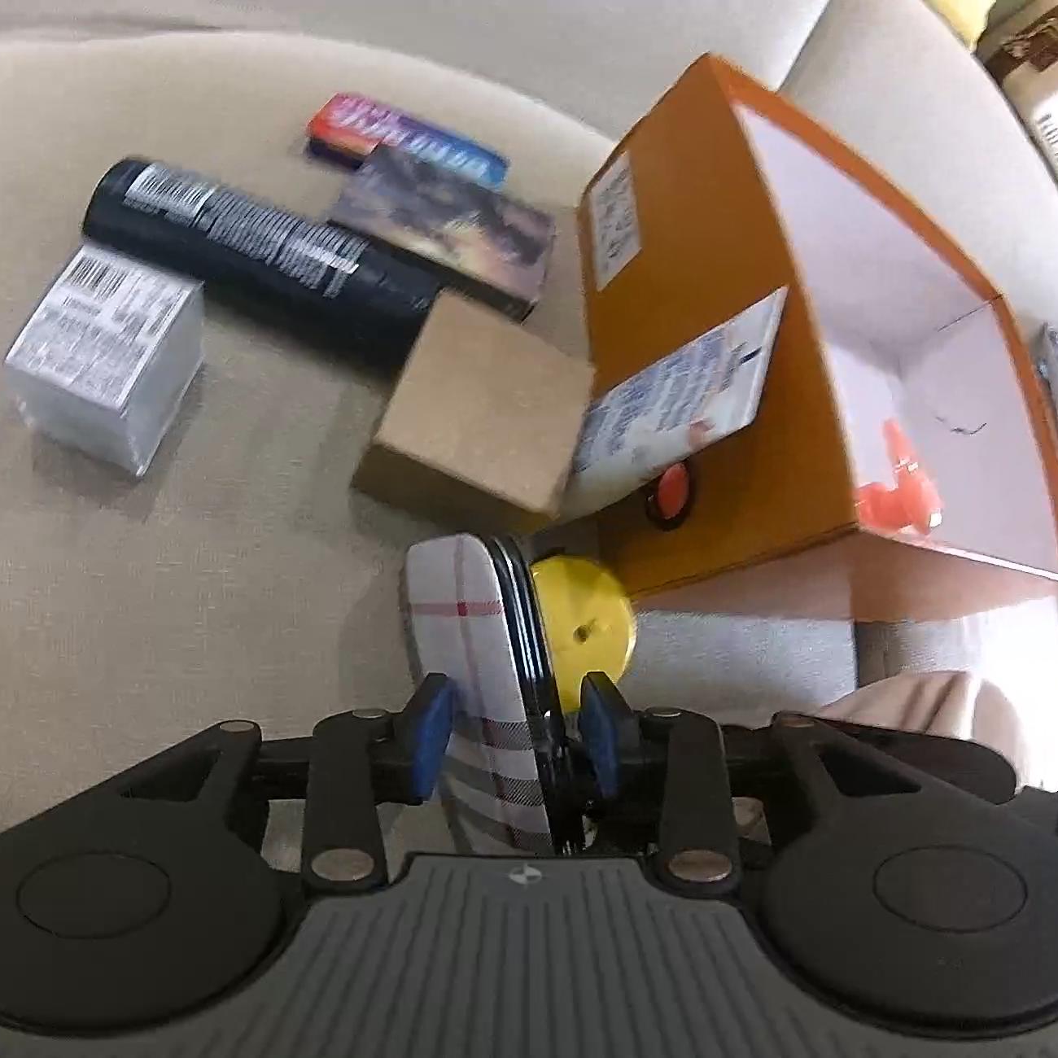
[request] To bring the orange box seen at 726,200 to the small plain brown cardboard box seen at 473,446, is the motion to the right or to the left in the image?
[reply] Left
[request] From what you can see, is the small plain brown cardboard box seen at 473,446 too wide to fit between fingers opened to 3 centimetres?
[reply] Yes
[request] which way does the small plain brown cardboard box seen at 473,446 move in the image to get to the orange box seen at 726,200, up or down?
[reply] Up
